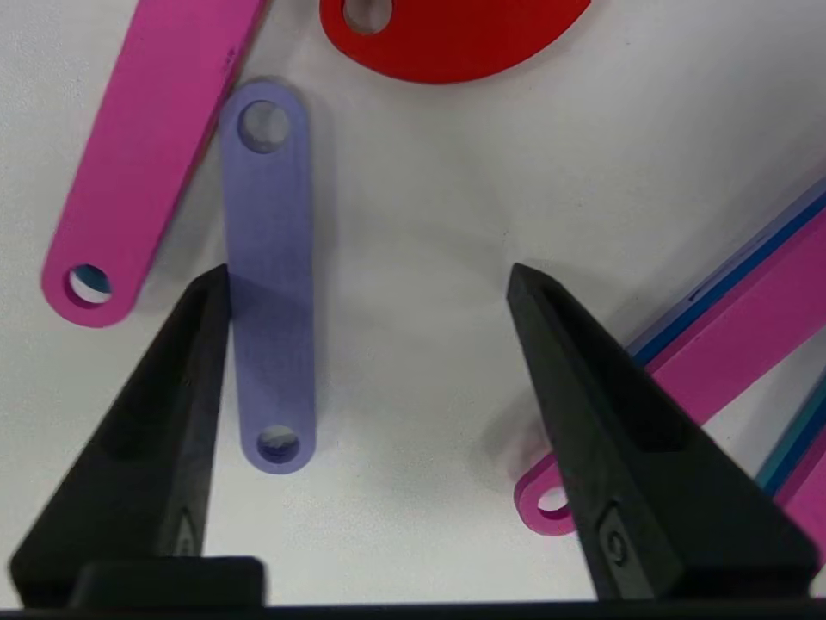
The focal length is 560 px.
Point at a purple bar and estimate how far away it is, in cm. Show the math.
Location: (268, 275)
Edges: (262, 79), (280, 474)
Apparent size = √((280 - 262)² + (474 - 79)²) = 395 px
True size ≈ 9.0 cm
Depth = focal length × true size / apparent size = 560 × 9.0 / 395 = 12.8 cm
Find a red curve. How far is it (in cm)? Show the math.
Location: (450, 40)
Edges: (330, 42), (553, 42)
Apparent size = 553 - 330 = 223 px
True size ≈ 4.3 cm
Depth = focal length × true size / apparent size = 560 × 4.3 / 223 = 10.8 cm
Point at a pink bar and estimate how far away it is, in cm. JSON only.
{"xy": [157, 156], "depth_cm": 10.7}
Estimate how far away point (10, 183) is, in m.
0.118
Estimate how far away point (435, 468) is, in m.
0.142
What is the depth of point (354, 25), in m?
0.109
